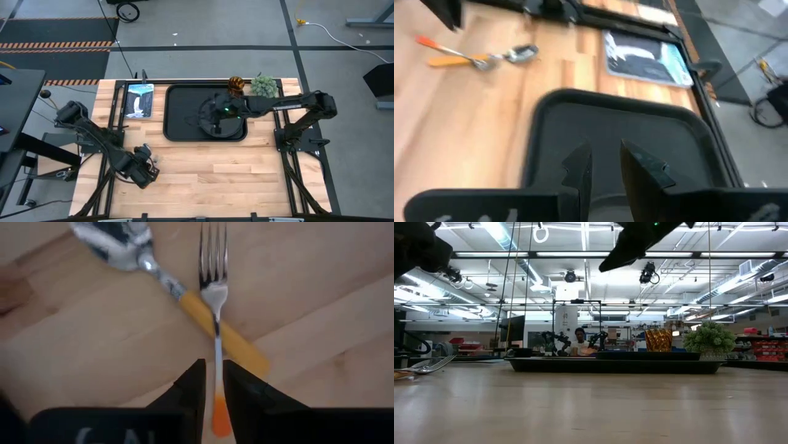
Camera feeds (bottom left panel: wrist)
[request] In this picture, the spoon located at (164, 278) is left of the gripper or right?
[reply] Going by the photo, left.
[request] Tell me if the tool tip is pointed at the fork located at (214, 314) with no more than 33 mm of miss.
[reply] Yes.
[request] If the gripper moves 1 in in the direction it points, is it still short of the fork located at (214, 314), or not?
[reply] Yes.
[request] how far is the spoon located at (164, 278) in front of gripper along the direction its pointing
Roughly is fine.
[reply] That'd be 6 cm.
